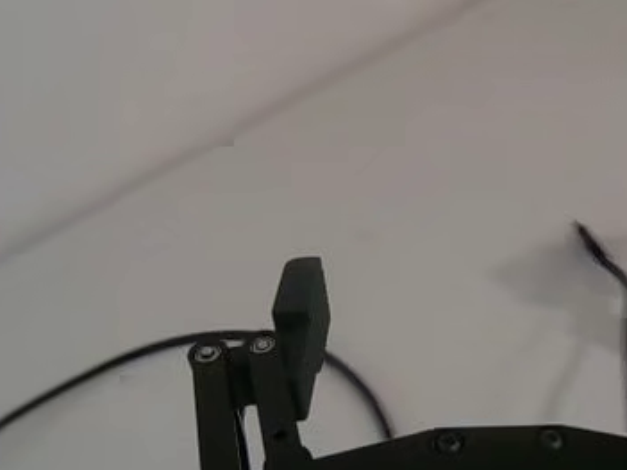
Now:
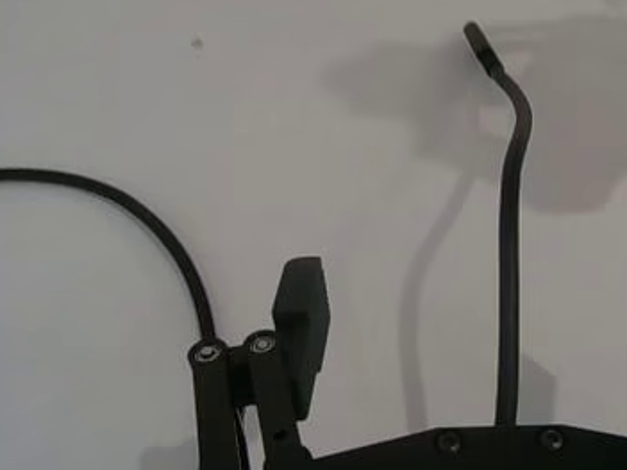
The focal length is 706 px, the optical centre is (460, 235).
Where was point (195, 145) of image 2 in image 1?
[375, 311]
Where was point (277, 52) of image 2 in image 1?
[436, 242]
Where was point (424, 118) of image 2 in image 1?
[554, 299]
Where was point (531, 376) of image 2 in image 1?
out of view
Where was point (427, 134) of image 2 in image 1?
[558, 312]
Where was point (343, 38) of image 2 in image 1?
[488, 233]
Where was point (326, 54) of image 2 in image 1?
[474, 245]
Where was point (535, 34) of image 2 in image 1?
out of view
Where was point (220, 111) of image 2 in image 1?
[394, 286]
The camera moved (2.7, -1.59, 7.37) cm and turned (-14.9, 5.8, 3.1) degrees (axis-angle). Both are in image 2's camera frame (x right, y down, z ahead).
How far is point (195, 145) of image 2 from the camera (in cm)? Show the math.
In image 1: (375, 311)
Lens distortion: small
With the camera's turn undone = (375, 311) rotated by (14.9, -5.8, -3.1) degrees = (300, 133)
Shift in x = 300 - 195 = 105 px
Pixels from centre = 300 - 460 = -160 px
Depth = (focal length * move right - pixels from centre * move ahead) / shift = (706 * 2.7 - (-160) * 7.37) / 105 = (1906.2 - (-1179.2)) / 105 = 3085.4 / 105 = 29.4 cm
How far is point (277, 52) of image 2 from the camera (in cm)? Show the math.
In image 1: (436, 242)
Lens distortion: small
With the camera's turn undone = (436, 242) rotated by (14.9, -5.8, -3.1) degrees = (357, 57)
Shift in x = 357 - 277 = 80 px
Pixels from centre = 357 - 460 = -103 px
Depth = (focal length * move right - pixels from centre * move ahead) / shift = (706 * 2.7 - (-103) * 7.37) / 80 = (1906.2 - (-759.11)) / 80 = 2665.31 / 80 = 33.3 cm
